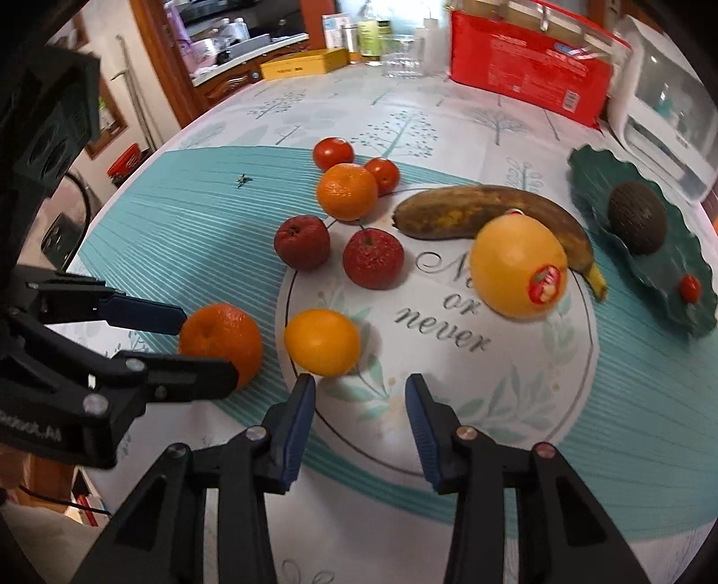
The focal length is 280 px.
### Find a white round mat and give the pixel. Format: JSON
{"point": [516, 382]}

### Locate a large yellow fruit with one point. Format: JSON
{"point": [521, 267]}

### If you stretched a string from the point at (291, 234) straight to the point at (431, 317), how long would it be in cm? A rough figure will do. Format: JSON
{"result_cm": 9}

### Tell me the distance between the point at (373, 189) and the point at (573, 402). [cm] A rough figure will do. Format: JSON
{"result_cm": 18}

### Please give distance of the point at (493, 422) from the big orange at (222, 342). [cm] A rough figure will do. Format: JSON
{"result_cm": 14}

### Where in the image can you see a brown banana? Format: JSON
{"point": [471, 211]}

